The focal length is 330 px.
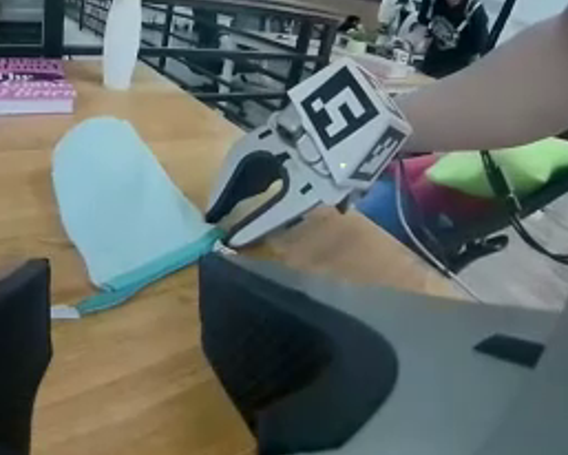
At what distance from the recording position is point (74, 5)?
12.321 ft

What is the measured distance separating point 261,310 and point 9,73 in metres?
0.621

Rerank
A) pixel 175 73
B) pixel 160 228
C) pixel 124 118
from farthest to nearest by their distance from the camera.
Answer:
pixel 175 73, pixel 124 118, pixel 160 228

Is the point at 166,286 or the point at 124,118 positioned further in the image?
the point at 124,118

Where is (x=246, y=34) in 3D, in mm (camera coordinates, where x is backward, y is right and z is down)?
(-1879, -154, -1164)

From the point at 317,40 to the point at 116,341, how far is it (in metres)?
1.785

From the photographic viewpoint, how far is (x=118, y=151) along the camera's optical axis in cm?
31.3

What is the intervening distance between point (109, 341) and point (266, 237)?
0.675 feet

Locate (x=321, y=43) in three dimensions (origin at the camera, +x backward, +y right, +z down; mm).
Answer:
(-1553, 240, -856)

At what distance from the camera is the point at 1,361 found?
6.3 centimetres

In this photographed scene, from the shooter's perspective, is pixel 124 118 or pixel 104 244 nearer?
pixel 104 244

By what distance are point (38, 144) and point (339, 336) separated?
44.0 centimetres

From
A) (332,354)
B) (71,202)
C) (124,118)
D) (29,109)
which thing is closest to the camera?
(332,354)

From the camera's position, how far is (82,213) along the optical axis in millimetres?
276

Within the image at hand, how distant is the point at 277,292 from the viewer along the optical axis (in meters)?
0.081

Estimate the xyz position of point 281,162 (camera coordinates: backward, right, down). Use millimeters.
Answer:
(-327, -1, -60)

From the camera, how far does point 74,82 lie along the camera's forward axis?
1.766ft

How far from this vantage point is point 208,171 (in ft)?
1.503

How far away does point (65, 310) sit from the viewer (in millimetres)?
224

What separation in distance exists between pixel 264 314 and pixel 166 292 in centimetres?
22.3

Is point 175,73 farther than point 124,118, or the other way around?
point 175,73

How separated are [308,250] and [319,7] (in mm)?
1401

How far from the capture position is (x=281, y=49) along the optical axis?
1.765 meters
